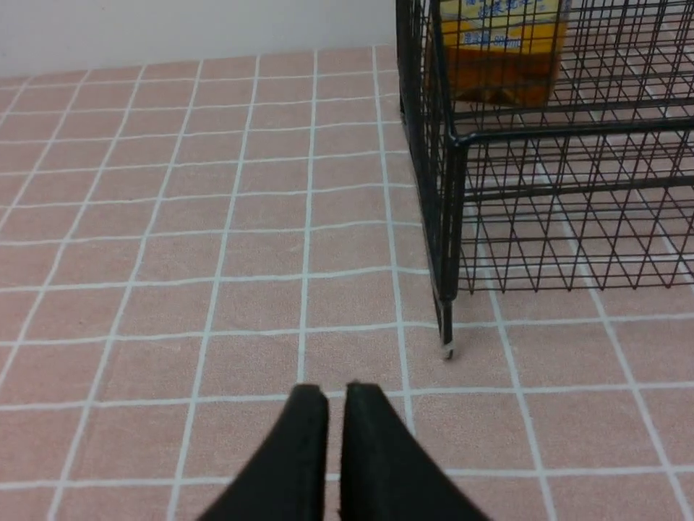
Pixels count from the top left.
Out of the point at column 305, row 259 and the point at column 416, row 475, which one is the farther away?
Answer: The point at column 305, row 259
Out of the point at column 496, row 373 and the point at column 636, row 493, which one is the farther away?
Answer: The point at column 496, row 373
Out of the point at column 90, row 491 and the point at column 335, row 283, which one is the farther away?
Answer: The point at column 335, row 283
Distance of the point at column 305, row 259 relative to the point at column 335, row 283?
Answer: 2.6cm
